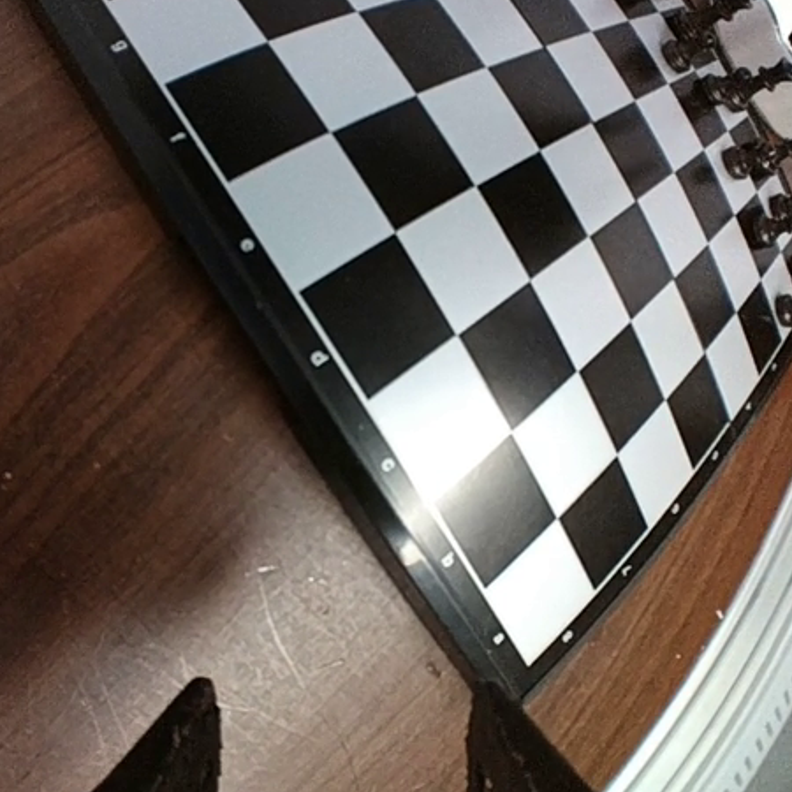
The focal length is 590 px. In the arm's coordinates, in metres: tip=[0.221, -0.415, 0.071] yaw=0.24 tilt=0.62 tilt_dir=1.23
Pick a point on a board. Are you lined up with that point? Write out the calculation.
Board: at (447, 182)
Spot straight below the gripper: (265, 619)
Error right in the image ≈ 0.045 m
Error up in the image ≈ 0.119 m
Image right, in the arm's axes = (cos(yaw), sin(yaw)) = (cos(0.24), sin(0.24)) = (0.971, 0.238)
Image up, in the arm's axes = (-sin(yaw), cos(yaw)) = (-0.238, 0.971)
Move = error right × image right + error up × image up = 0.045 × (0.971, 0.238) + 0.119 × (-0.238, 0.971) = (0.015, 0.126) m
Goal = tip + move = (0.221, -0.415) + (0.015, 0.126) = (0.236, -0.289) m
Distance to move = √(0.015² + 0.126²) = 0.127 m
Lined up (within 0.02 m)? 0.127 ≥ 0.02, so no
